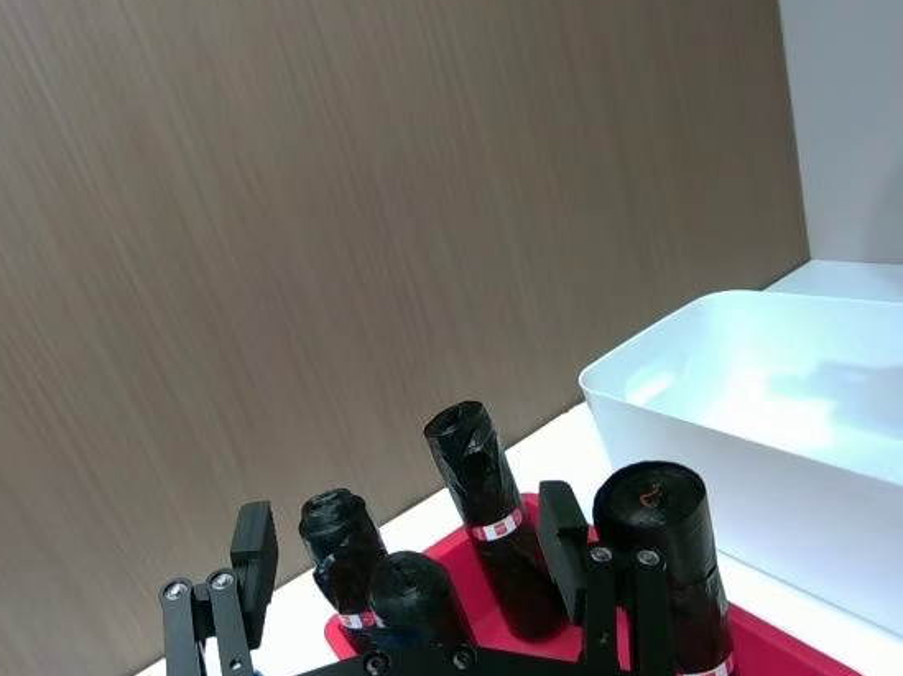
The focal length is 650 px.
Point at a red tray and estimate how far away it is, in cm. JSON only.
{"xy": [783, 671], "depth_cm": 30.1}
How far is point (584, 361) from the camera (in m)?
0.700
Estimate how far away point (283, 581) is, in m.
0.576
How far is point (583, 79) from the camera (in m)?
0.652
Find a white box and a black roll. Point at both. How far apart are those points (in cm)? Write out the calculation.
White box: pixel (768, 392), depth: about 56.6 cm
Black roll: pixel (415, 604), depth: about 27.6 cm
Offset in the image plane: about 33.1 cm
Depth offset = 56.6 - 27.6 = 29.0 cm
Distance = sqrt(offset in the image plane^2 + depth offset^2) = sqrt(33.1^2 + 29.0^2) = 44.0 cm
